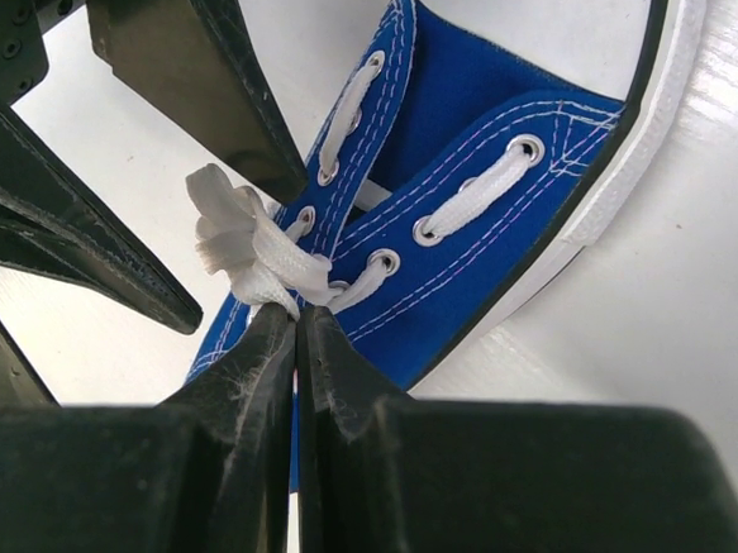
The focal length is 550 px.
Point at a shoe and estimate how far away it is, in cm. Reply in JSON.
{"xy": [494, 132], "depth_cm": 14.5}
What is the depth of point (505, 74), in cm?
14.2
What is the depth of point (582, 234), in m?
0.156
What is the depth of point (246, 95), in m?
0.134
